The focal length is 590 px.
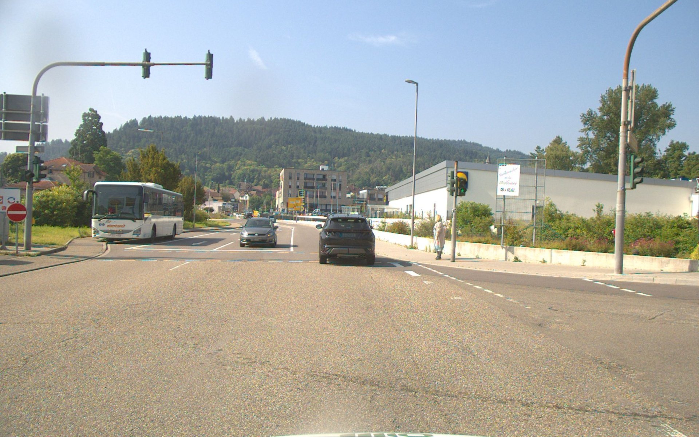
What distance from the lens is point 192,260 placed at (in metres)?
20.3

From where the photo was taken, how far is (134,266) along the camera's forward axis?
17612 mm

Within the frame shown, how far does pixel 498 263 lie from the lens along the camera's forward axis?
20.0 meters

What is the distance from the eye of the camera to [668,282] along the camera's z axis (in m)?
14.3

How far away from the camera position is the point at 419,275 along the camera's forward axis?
16.5m

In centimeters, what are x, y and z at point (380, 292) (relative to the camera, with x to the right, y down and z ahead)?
(52, 156, 1236)

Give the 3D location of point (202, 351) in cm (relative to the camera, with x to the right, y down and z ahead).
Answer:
(-175, 149, 672)

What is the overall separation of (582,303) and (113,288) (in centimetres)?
944

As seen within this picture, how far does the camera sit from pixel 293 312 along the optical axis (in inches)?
378

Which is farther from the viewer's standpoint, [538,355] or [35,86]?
[35,86]

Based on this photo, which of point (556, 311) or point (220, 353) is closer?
point (220, 353)

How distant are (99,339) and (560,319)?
22.5 feet

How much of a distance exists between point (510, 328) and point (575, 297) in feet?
12.6

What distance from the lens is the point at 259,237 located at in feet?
96.6

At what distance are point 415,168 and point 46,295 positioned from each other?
20.9 meters

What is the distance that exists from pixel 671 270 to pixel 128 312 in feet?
47.9

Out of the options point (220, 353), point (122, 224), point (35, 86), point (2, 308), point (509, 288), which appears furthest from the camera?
point (122, 224)

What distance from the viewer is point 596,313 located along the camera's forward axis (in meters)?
10.1

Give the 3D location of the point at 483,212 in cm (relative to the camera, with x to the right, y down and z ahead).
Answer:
(1252, -19, 5728)

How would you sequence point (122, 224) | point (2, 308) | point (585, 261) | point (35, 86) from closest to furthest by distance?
point (2, 308)
point (585, 261)
point (35, 86)
point (122, 224)

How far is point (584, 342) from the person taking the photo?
773 centimetres

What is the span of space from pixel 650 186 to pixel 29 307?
2972 inches

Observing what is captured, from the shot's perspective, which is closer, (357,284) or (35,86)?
(357,284)
